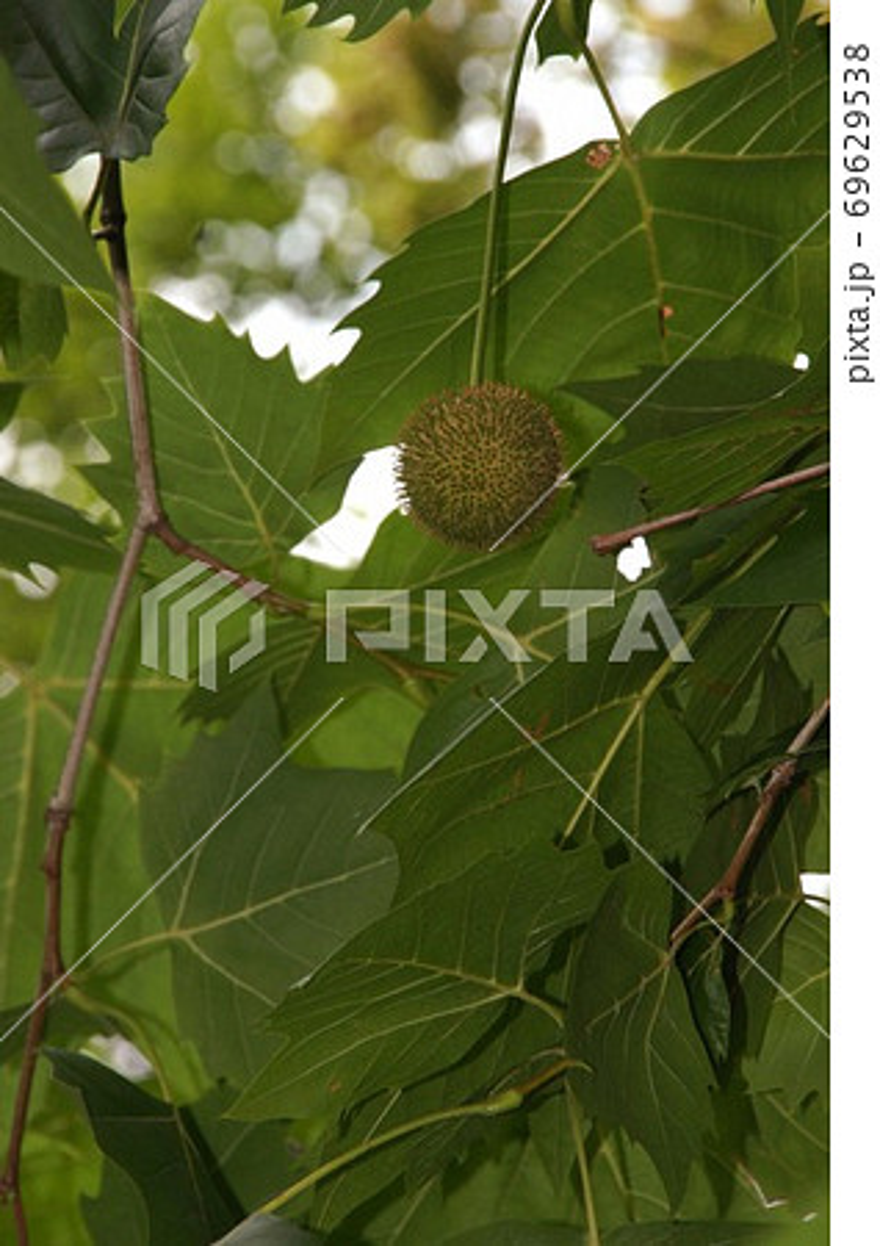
- Give the 3D distance separating the brown branch located at column 754, row 826 and the spiky seed ball located at column 480, row 463. Report lengths in mm.
- 79 mm
- Compare the depth of the leaf stem located at column 416, row 1125 and the large green leaf located at column 610, row 253. Which is farther?
- the large green leaf
- So how far away from us is the brown branch located at column 754, row 826 in this picture? Report lengths in mm.
- 437 mm
- I want to know how far the spiky seed ball located at column 480, row 463 is from the camera. Report lengths in mm.
- 462 mm
- The thin twig located at column 131, row 344 is how far from the camera? Report lengths in mm.
- 476 mm
- the depth at the spot at column 679, row 173? Report lengths in mm.
- 503 mm
